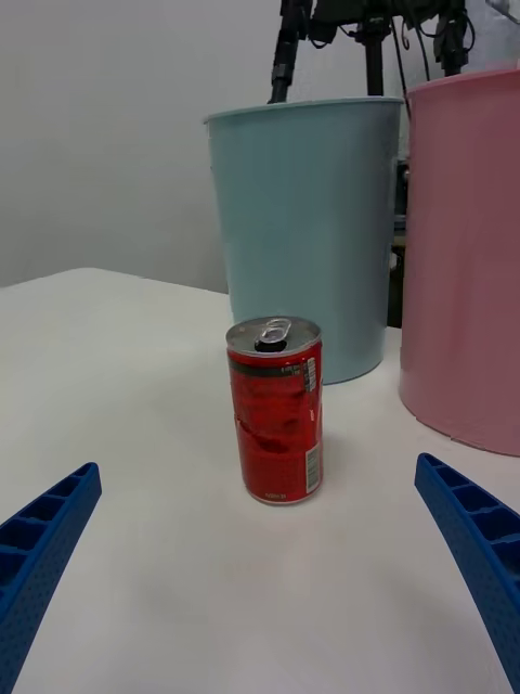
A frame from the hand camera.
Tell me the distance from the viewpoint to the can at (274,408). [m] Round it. 0.22 meters.
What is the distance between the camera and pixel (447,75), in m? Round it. 0.83 meters.
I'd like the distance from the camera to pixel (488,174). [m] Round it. 0.22 meters.
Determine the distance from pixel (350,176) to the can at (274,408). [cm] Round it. 18 centimeters.
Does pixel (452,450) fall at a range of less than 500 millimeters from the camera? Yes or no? Yes.
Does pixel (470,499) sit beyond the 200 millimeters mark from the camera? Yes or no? No.
